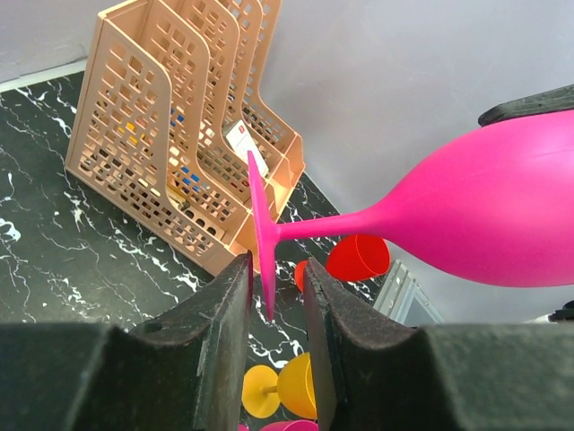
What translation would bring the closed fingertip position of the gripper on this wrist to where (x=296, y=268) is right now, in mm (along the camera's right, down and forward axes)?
(33, 79, 538)

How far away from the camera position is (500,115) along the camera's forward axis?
171 millimetres

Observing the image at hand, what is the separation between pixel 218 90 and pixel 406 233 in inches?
17.44

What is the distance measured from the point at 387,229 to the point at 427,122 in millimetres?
618

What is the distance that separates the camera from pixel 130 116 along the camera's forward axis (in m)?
0.40

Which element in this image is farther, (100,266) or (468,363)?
(100,266)

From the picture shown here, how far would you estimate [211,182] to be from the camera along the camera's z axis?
549mm

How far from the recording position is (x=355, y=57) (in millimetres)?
694

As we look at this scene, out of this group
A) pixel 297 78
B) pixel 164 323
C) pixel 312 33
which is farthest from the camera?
pixel 297 78

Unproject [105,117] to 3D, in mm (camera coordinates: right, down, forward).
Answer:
(-211, -121, 420)

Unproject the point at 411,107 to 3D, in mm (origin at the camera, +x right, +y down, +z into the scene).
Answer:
(259, -218, 692)

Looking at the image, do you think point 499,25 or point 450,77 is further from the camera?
point 450,77

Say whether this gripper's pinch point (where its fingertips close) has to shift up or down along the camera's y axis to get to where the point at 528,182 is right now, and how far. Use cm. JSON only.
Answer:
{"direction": "up", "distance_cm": 3.2}

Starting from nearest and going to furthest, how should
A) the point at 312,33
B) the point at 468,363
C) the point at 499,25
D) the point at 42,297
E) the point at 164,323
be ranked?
the point at 468,363 < the point at 164,323 < the point at 42,297 < the point at 499,25 < the point at 312,33

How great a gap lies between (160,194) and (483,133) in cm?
41.3

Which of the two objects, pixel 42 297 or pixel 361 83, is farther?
pixel 361 83

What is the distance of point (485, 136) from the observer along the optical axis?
0.15m

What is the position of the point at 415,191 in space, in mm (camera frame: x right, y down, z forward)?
(58, -11, 152)

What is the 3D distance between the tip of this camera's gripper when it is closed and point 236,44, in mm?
402

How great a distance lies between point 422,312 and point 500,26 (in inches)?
24.44

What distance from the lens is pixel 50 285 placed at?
444 mm

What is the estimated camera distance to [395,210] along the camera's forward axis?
6.04 inches

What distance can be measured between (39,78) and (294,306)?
1.868 feet

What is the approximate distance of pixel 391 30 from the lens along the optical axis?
64.1cm

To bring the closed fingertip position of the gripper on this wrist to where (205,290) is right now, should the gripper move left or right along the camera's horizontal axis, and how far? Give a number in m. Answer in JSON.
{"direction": "left", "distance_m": 0.020}

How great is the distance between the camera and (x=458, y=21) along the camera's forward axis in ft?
1.92

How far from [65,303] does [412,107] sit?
0.67 metres
